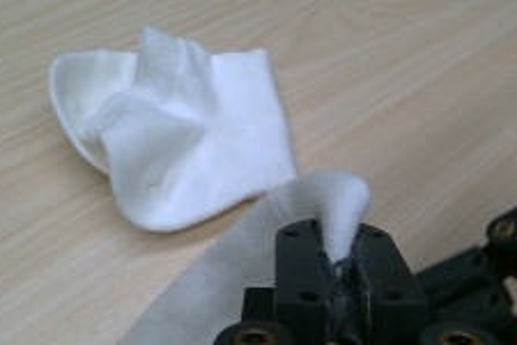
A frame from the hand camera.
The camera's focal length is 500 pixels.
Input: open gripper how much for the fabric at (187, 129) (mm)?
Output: Approximately 87 millimetres.
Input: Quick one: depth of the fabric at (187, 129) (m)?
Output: About 0.197 metres.
